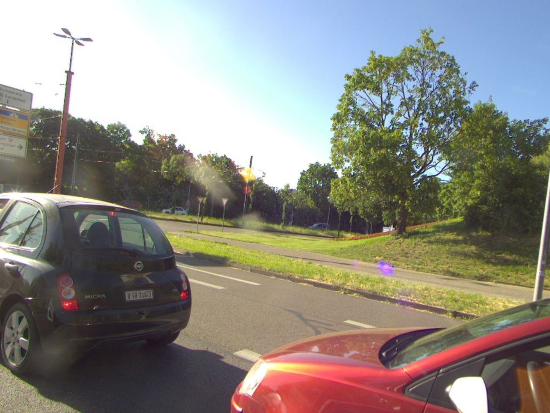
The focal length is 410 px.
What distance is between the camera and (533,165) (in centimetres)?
2231

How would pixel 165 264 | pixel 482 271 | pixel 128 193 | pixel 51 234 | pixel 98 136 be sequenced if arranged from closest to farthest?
pixel 51 234
pixel 165 264
pixel 482 271
pixel 98 136
pixel 128 193

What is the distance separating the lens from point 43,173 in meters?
65.4

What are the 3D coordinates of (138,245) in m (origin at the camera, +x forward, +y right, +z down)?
(4.06, -1.33, 0.38)

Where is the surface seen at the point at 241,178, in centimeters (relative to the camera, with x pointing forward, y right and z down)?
(7859, -618, -508)

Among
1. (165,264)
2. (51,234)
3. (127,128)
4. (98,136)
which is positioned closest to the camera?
(51,234)

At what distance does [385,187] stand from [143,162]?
2426 inches

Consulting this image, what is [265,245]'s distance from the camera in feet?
88.0

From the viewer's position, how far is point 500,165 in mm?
19387

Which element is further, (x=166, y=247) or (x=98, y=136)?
(x=98, y=136)

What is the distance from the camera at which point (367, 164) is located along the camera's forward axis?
19.9m

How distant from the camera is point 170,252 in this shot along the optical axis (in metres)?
4.45

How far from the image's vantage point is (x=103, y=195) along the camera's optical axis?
232ft

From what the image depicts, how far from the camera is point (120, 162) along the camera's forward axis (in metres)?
71.2

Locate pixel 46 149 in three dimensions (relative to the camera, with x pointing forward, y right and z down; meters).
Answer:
(66.31, -35.61, -8.47)

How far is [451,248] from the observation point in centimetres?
1969

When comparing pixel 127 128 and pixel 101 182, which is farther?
pixel 127 128

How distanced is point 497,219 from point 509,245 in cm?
210

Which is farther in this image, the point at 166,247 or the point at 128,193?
the point at 128,193

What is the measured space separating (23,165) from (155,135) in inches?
860

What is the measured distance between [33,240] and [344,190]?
18926mm

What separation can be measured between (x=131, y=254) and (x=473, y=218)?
21751mm

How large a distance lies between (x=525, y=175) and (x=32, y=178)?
2807 inches
